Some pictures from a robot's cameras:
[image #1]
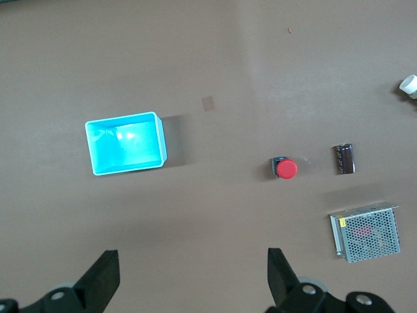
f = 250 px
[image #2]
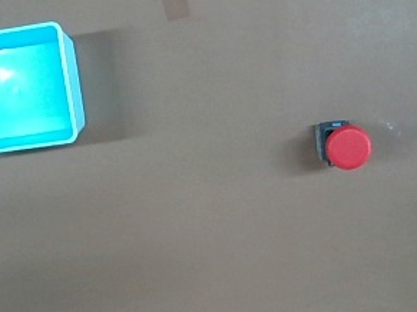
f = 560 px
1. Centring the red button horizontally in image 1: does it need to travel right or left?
left
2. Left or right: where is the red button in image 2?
right
